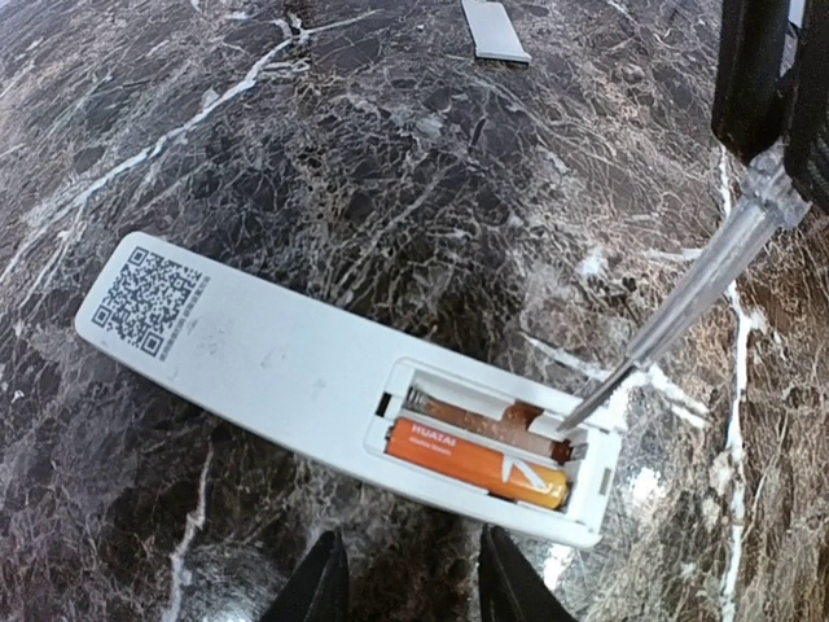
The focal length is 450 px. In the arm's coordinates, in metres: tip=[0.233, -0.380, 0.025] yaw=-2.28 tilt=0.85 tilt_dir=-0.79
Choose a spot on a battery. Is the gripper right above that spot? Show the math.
Battery: pixel (513, 478)
Where the gripper would land: (409, 542)
Error right in the picture ≈ 0.022 m
Error up in the picture ≈ 0.015 m
Picture right, in the arm's axes = (cos(yaw), sin(yaw)) = (cos(-2.28), sin(-2.28)) = (-0.651, -0.759)
Picture up, in the arm's axes = (-sin(yaw), cos(yaw)) = (0.759, -0.651)
Move = error right × picture right + error up × picture up = 0.022 × (-0.651, -0.759) + 0.015 × (0.759, -0.651) = (-0.003, -0.026) m
Target = tip + move = (0.233, -0.380) + (-0.003, -0.026) = (0.230, -0.406) m
Distance to move = √((-0.003)² + (-0.026)²) = 0.026 m
Lined up (within 0.02 m)? 0.026 ≥ 0.02, so no
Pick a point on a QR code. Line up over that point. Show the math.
QR code: pixel (153, 294)
Where the gripper would land: (409, 542)
Error right in the picture ≈ -0.068 m
Error up in the picture ≈ 0.060 m
Picture right, in the arm's axes = (cos(yaw), sin(yaw)) = (cos(-2.28), sin(-2.28)) = (-0.651, -0.759)
Picture up, in the arm's axes = (-sin(yaw), cos(yaw)) = (0.759, -0.651)
Move = error right × picture right + error up × picture up = -0.068 × (-0.651, -0.759) + 0.060 × (0.759, -0.651) = (0.090, 0.013) m
Target = tip + move = (0.233, -0.380) + (0.090, 0.013) = (0.323, -0.367) m
Distance to move = √(0.090² + 0.013²) = 0.091 m
Lined up already (within 0.02 m)? 0.091 ≥ 0.02, so no
